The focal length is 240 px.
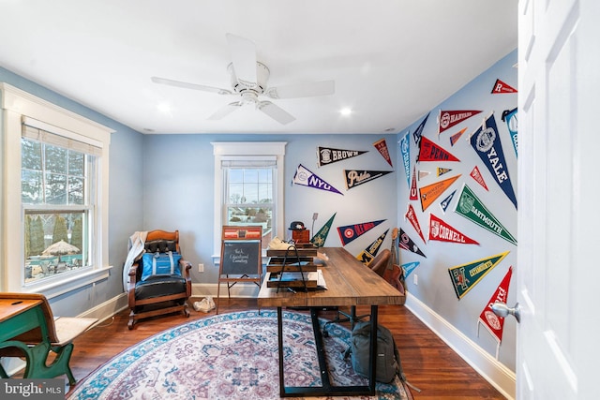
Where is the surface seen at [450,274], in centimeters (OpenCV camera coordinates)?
(149, 73, 237)

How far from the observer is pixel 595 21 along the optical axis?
35cm

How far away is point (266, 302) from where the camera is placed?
4.68ft

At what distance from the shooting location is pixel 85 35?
1.54 meters

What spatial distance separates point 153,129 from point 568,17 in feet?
12.9

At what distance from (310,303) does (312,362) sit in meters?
0.95

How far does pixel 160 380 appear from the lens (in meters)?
1.82

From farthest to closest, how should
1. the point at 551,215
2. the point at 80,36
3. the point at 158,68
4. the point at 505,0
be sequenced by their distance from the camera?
1. the point at 158,68
2. the point at 80,36
3. the point at 505,0
4. the point at 551,215

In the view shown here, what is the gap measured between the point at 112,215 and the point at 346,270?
2.94 meters

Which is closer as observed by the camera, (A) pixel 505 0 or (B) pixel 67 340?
(A) pixel 505 0

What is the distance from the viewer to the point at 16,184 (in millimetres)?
1961

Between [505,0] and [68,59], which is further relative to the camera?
[68,59]

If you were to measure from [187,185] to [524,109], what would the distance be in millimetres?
3688

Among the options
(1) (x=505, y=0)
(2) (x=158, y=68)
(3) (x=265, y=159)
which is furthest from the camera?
(3) (x=265, y=159)

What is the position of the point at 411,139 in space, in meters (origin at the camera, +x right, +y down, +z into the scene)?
(1.47, -0.81, 3.18)

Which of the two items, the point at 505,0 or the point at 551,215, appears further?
the point at 505,0

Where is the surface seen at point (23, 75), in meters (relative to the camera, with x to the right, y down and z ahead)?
(-2.31, -1.04, 2.00)

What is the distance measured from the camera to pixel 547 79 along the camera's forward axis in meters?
0.57

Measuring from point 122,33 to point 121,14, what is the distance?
0.58ft

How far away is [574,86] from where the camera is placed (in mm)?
430

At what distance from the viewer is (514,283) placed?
5.61 ft

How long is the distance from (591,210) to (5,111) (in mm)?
3245

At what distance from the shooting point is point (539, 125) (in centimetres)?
62
